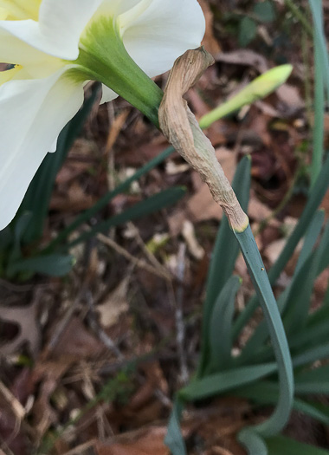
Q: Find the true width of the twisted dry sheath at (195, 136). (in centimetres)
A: 1.0
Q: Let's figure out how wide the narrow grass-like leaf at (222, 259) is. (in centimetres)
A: 1.2
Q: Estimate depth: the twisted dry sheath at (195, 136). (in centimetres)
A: 19.1
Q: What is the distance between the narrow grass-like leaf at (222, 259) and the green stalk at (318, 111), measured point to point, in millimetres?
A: 95
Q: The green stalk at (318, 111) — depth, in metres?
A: 0.321
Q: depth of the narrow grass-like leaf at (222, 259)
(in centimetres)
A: 30.7
